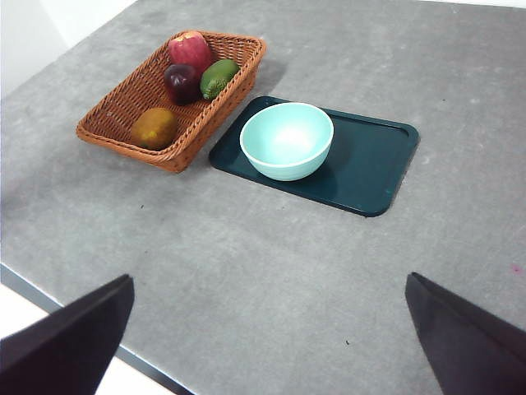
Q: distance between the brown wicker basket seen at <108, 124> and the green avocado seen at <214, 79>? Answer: 181 mm
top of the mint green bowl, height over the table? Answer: 58 mm
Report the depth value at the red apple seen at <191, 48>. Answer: 616 mm
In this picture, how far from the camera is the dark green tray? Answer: 483 mm
